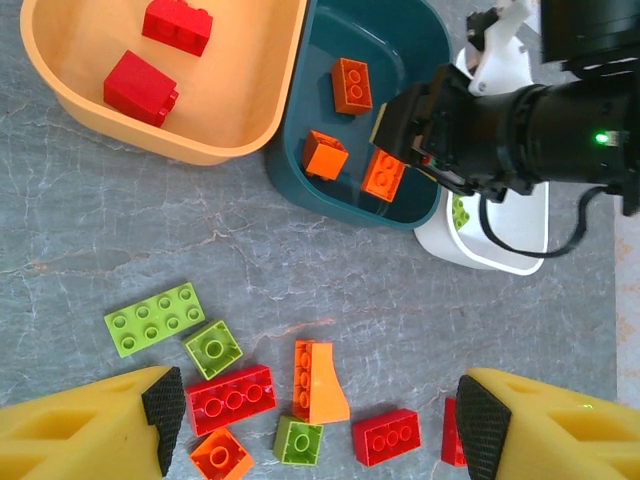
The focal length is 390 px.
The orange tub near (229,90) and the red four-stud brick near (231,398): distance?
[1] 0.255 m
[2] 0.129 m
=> 1
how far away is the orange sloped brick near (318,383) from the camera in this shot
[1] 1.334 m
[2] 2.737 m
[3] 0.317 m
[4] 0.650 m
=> 3
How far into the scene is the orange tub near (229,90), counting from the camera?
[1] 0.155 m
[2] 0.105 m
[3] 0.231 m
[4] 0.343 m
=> 4
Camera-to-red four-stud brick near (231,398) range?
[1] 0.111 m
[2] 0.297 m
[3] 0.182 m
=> 2
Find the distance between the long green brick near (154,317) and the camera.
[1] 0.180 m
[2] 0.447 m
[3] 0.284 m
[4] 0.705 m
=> 3
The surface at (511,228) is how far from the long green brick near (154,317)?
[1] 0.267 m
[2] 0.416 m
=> 2
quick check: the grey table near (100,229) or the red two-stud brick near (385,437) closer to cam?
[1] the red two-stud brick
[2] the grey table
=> 2
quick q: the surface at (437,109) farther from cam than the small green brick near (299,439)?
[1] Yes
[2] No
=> 2
